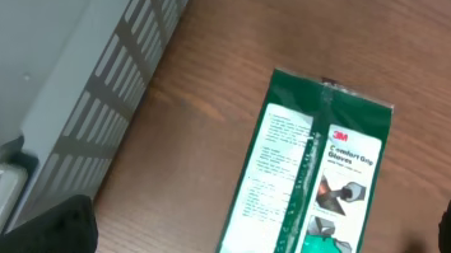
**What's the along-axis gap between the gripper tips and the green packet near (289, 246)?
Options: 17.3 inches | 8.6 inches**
8.6 inches

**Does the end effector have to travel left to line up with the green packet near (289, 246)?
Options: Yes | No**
No

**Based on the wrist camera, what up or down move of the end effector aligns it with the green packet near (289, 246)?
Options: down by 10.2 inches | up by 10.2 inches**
down by 10.2 inches

